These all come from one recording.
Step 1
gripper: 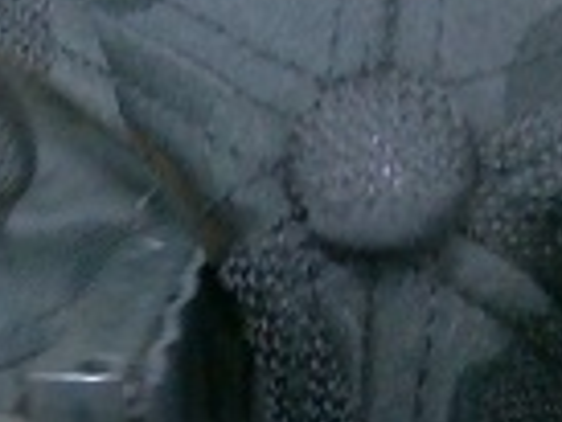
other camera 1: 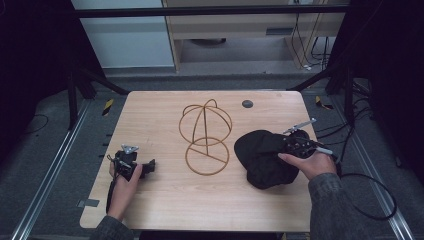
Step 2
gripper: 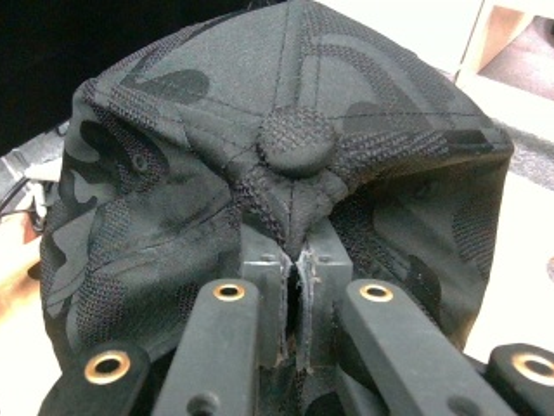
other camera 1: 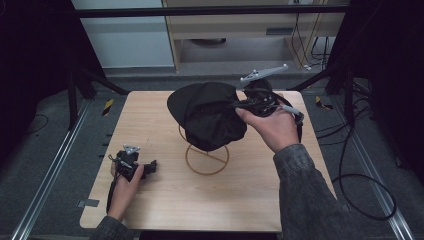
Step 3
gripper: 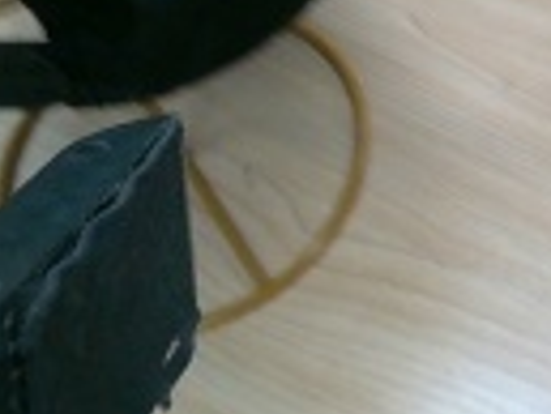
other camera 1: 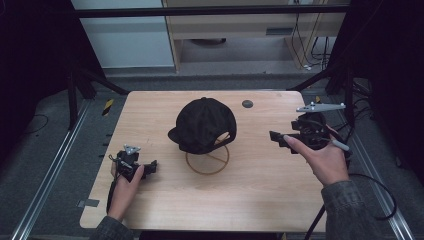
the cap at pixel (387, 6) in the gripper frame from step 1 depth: 94 mm
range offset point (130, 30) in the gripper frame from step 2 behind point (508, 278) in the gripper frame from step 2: 1025 mm
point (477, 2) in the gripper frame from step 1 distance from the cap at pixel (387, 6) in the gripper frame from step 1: 10 mm
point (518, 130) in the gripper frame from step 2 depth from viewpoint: 1406 mm
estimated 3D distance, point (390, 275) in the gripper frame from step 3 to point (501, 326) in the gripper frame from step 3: 47 mm
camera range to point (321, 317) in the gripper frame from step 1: 90 mm
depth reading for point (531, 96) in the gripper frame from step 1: 91 mm
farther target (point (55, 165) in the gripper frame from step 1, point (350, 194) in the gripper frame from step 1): point (55, 165) in the gripper frame from step 1
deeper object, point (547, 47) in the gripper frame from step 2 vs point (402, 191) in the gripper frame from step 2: point (547, 47) in the gripper frame from step 2
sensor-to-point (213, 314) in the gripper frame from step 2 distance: 65 mm
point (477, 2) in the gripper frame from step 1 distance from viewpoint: 94 mm
